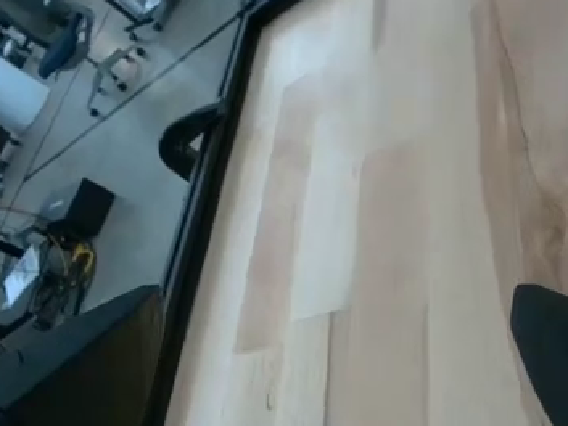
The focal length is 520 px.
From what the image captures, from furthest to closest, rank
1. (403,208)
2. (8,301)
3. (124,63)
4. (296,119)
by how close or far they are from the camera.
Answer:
(124,63)
(8,301)
(296,119)
(403,208)

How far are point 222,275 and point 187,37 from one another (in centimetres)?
364.1

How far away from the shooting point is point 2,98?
5.78 m

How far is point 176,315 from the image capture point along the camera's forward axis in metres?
0.36

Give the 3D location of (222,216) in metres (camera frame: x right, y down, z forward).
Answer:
(-0.046, 0.002, 0.398)

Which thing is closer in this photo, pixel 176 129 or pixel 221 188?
pixel 221 188

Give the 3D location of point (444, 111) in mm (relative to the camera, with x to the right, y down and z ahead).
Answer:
(88, -56, 284)

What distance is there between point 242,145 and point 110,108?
4023 millimetres

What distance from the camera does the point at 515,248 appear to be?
0.707 feet

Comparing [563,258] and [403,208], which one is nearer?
[563,258]

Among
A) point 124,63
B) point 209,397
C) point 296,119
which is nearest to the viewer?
point 209,397

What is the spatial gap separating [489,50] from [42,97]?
638.3 cm

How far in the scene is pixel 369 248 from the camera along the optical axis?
0.28m

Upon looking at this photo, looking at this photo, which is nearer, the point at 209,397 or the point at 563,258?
the point at 563,258

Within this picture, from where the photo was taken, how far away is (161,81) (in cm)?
364.4

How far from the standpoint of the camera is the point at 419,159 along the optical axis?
280mm

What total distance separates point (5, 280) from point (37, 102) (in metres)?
3.21

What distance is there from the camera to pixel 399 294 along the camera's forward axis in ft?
0.81

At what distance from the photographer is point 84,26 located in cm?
396.7

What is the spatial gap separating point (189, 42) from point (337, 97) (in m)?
3.50

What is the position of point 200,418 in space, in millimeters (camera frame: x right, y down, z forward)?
(-49, 120, 304)

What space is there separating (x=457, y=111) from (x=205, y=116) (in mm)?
232

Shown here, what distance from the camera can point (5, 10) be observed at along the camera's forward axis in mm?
3789
